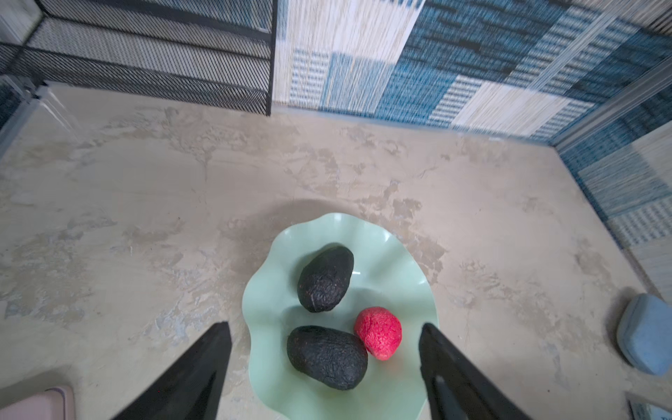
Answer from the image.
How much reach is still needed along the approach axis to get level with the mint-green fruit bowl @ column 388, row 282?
7.3in

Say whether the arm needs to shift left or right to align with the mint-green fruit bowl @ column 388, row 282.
right

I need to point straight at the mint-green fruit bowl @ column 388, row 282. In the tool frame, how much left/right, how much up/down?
right by 3.7in, down by 6.0in

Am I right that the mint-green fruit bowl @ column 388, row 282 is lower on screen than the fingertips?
no

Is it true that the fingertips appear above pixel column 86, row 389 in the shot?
yes

